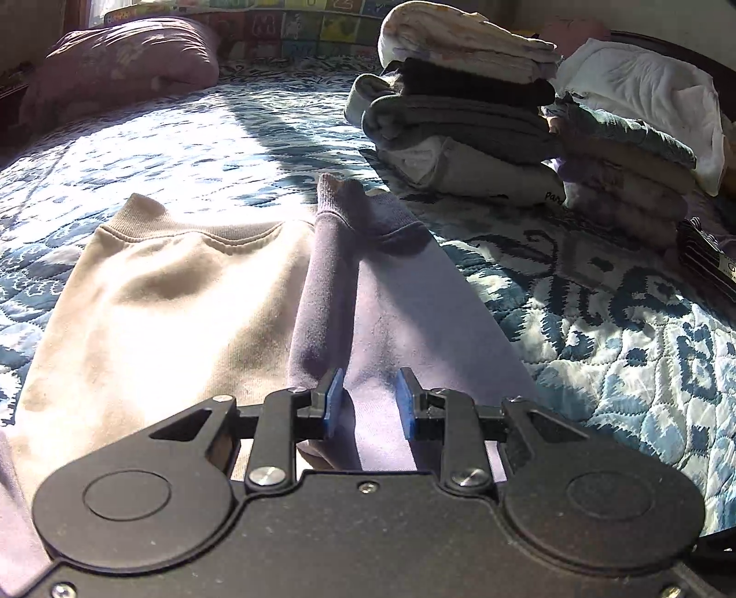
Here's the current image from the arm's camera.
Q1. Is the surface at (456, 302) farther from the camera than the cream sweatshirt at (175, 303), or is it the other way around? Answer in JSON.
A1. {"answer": "surface at (456, 302)"}

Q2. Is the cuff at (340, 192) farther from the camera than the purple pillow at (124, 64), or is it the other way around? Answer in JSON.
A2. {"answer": "purple pillow"}

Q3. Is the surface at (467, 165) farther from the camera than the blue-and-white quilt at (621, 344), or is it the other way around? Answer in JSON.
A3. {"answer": "surface at (467, 165)"}

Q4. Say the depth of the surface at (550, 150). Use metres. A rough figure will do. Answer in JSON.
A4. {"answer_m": 0.36}

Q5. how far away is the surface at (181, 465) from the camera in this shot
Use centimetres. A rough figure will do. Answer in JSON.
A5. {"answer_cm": 6}

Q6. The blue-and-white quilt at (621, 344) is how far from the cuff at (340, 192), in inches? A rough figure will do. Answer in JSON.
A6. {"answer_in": 10}

